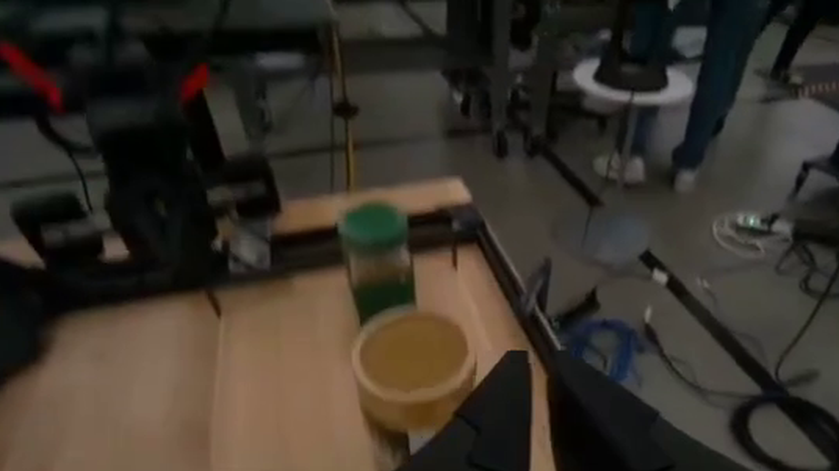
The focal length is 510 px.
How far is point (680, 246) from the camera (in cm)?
207.0
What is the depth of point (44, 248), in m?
0.40
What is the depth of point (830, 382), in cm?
156.3
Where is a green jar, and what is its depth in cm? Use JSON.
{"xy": [381, 257], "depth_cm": 33.0}
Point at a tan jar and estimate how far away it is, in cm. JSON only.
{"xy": [414, 363], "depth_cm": 25.2}
